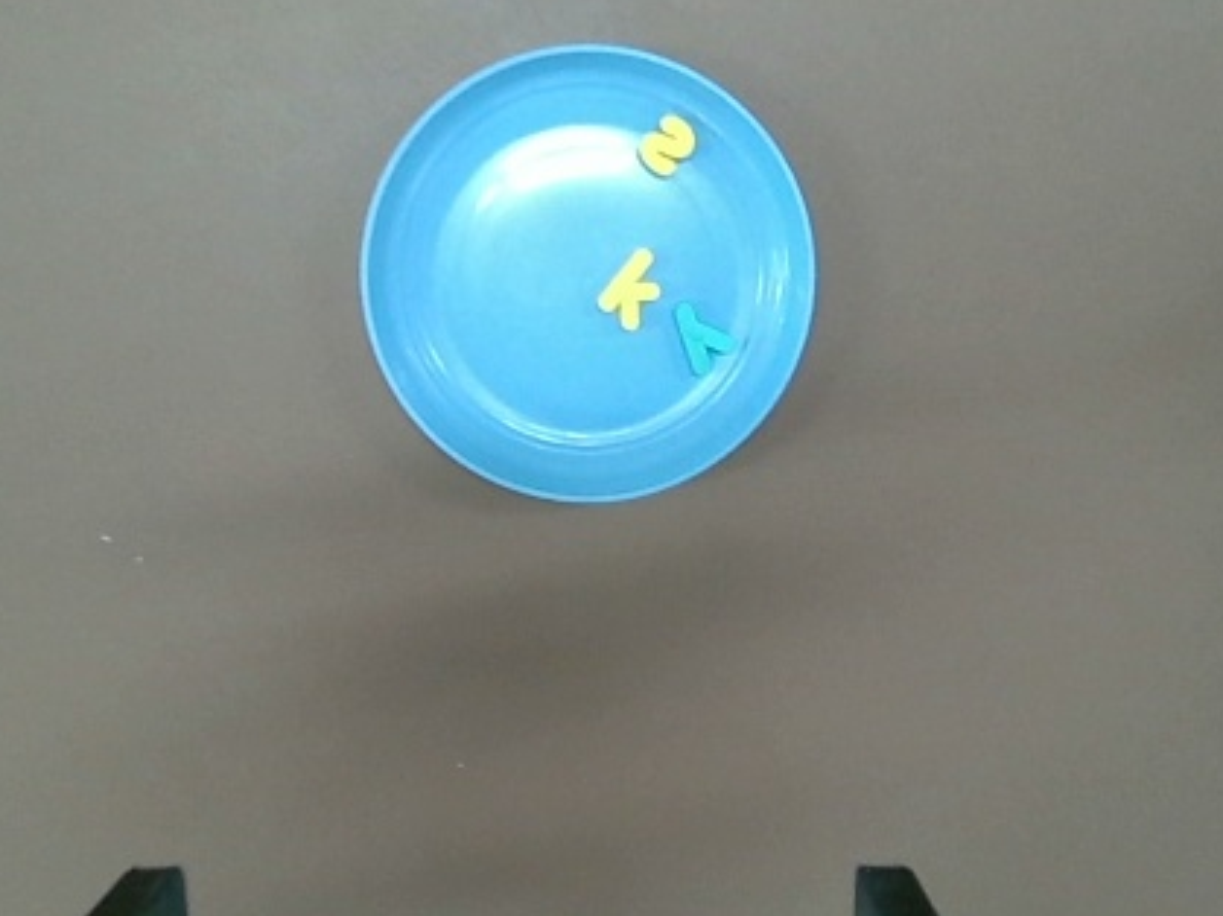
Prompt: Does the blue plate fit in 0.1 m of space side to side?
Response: Nope

